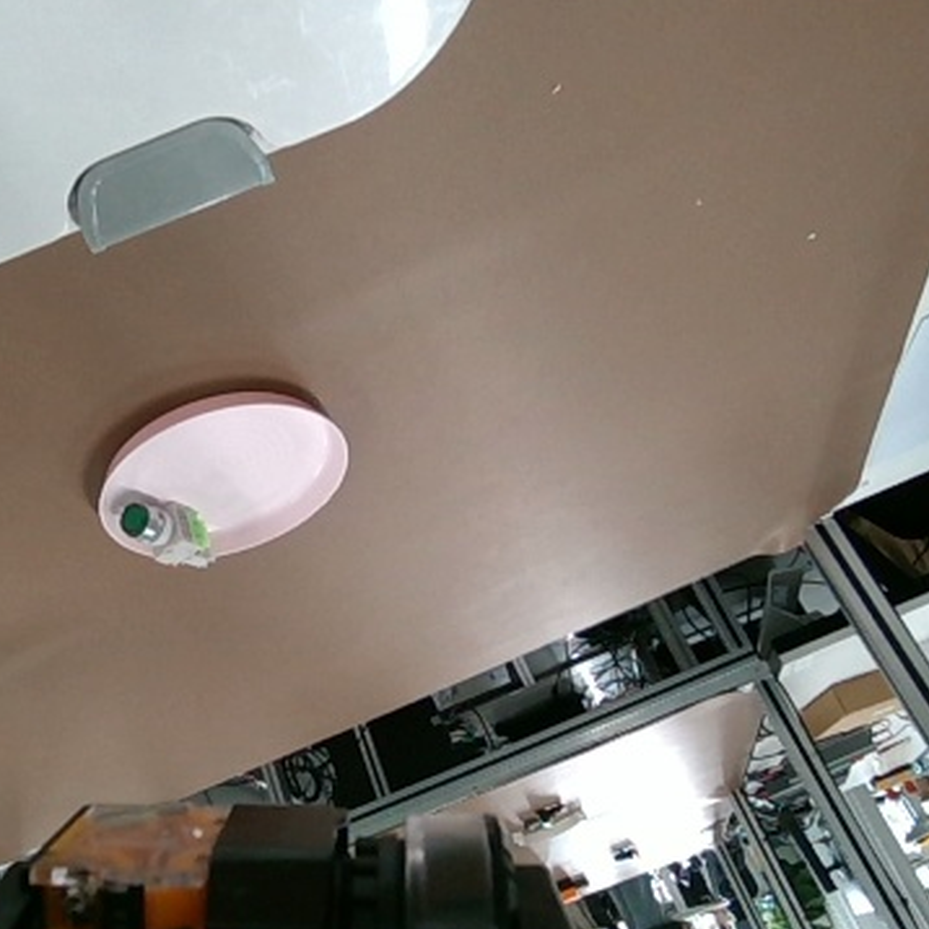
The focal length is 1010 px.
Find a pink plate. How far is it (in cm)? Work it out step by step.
Location: (255, 458)
Opposite edges: (102, 515), (341, 436)
Size in the image = √((341 − 102)² + (515 − 436)²) = 252 px
True size ≈ 17.8 cm
Distance = focal length × true size ÷ size in the image = 1010 × 17.8 ÷ 252 = 71.3 cm
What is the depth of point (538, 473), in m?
0.89
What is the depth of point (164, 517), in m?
0.73
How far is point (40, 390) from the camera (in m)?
0.60
